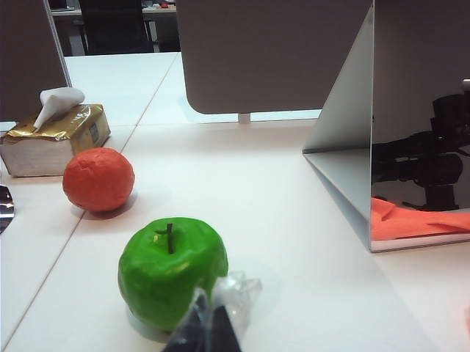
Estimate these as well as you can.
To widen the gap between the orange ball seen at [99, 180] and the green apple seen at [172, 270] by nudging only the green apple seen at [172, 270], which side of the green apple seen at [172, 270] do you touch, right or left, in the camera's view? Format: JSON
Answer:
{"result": "left"}
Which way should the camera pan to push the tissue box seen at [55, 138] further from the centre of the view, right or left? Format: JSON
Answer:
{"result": "right"}
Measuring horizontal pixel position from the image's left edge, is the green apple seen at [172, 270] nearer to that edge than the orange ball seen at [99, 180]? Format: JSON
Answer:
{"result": "no"}
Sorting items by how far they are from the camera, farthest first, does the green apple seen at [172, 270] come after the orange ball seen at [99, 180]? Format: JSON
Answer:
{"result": "yes"}
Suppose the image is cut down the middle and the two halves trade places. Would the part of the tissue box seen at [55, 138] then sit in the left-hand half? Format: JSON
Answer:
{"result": "no"}
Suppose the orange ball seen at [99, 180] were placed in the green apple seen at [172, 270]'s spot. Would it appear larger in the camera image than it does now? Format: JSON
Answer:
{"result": "yes"}
